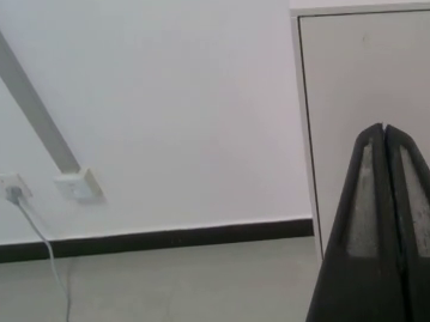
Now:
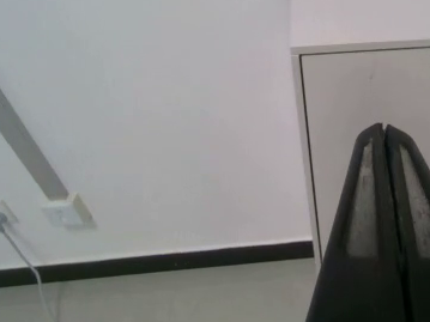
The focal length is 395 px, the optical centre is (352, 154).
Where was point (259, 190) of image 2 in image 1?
[261, 167]
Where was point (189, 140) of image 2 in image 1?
[196, 116]
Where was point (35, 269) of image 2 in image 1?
[48, 244]
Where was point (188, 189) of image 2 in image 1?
[194, 165]
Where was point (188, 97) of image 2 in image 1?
[195, 73]
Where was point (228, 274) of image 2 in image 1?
[231, 250]
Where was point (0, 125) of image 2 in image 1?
[19, 99]
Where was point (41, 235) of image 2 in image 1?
[53, 210]
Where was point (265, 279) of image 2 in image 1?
[267, 255]
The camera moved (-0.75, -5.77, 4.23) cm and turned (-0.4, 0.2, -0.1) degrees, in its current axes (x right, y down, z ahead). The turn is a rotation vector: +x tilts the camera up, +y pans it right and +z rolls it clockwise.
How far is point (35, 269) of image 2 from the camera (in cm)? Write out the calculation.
Same point in image 1: (48, 244)
Lens distortion: small
Without the rotation = (48, 244) rotated by (0.4, -0.2, 0.1) degrees = (46, 241)
Parallax in y = 241 - 269 = -28 px
Pixels from centre = 241 - 154 = 87 px
Depth = (focal length * move down - pixels from centre * move ahead) / parallax = (395 * (-5.77) - 87 * 4.23) / (-28) = (-2279.15 - 368.01) / (-28) = -2647.16 / (-28) = 94.5 cm
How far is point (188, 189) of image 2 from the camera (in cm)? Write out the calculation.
Same point in image 1: (194, 165)
Lens distortion: small
Without the rotation = (194, 165) rotated by (0.4, -0.2, 0.1) degrees = (192, 162)
Parallax in y = 162 - 189 = -27 px
Pixels from centre = 162 - 154 = 8 px
Depth = (focal length * move down - pixels from centre * move ahead) / parallax = (395 * (-5.77) - 8 * 4.23) / (-27) = (-2279.15 - 33.84) / (-27) = -2312.99 / (-27) = 85.7 cm
